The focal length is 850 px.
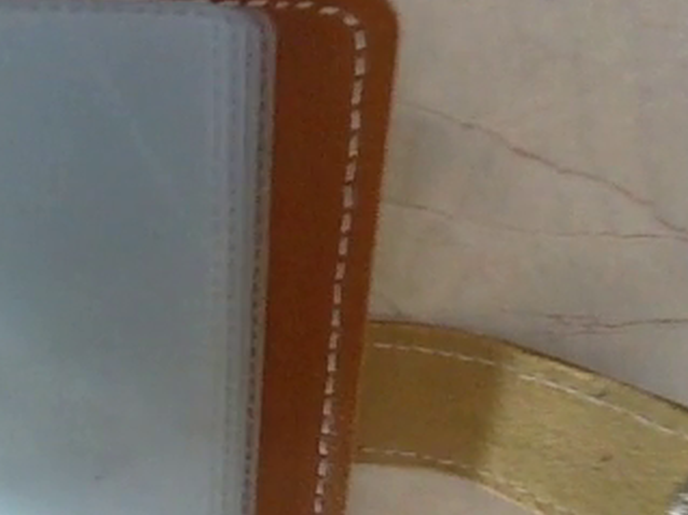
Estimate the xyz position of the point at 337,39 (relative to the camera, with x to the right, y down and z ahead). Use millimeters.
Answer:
(-1, -24, 97)

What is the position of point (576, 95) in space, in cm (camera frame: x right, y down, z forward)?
(2.7, -1.9, 10.4)

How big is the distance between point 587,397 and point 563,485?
0.01 m

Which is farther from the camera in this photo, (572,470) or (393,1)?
(572,470)

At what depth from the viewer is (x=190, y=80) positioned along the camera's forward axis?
90 millimetres

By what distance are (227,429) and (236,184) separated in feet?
0.10

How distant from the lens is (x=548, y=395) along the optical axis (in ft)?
0.39

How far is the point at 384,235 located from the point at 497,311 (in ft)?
0.06

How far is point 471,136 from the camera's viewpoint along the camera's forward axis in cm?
10.4

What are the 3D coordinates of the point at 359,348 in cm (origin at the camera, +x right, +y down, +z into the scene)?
(0.2, 1.2, 11.1)

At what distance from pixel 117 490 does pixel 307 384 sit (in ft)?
0.09

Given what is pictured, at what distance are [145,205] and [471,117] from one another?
0.130 ft

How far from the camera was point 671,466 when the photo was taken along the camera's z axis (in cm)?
12.4

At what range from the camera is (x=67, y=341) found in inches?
3.79

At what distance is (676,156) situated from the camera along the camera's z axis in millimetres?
108

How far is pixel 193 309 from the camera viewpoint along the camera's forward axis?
0.10m

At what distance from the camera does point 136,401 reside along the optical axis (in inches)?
3.97

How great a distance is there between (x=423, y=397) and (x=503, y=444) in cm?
1.4

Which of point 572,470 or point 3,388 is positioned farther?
point 572,470

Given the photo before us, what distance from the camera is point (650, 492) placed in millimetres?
124

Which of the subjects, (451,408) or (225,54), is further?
(451,408)
